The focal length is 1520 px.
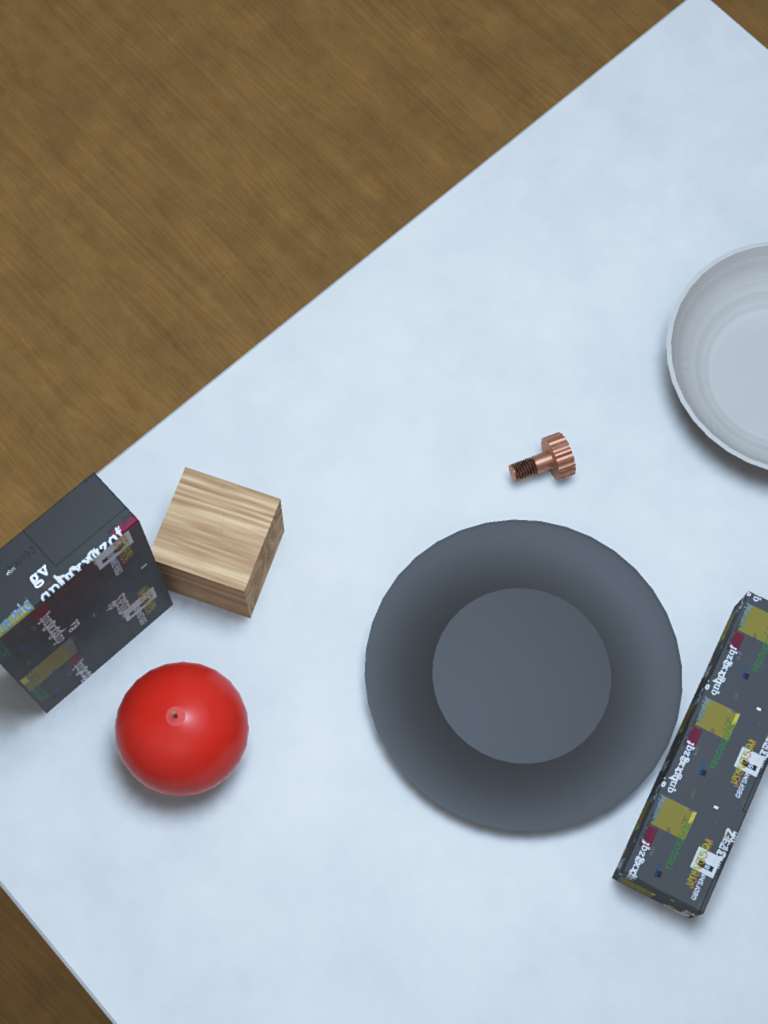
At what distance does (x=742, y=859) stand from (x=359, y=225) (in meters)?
1.190

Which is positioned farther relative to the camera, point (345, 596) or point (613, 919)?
point (345, 596)

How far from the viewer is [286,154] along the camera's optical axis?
194.1cm

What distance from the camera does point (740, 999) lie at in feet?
2.836

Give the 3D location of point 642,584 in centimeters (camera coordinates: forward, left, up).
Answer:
(92.8, -15.8, -4.4)

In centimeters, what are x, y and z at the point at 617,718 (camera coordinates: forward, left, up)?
(90.8, -14.0, -12.4)

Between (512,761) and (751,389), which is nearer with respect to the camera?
(512,761)

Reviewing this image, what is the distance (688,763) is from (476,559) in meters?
0.177

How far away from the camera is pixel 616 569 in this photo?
93.2 centimetres

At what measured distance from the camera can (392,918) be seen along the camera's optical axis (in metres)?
0.874

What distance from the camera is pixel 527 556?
3.072ft

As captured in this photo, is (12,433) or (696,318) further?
(12,433)

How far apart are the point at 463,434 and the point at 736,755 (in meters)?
0.263

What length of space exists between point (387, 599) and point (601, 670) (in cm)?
13.7

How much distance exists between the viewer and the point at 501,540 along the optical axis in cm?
93.7

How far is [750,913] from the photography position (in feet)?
2.887

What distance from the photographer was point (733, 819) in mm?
860

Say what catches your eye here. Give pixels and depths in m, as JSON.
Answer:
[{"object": "box", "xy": [706, 773], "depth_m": 0.869}, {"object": "plate", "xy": [523, 675], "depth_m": 0.919}]
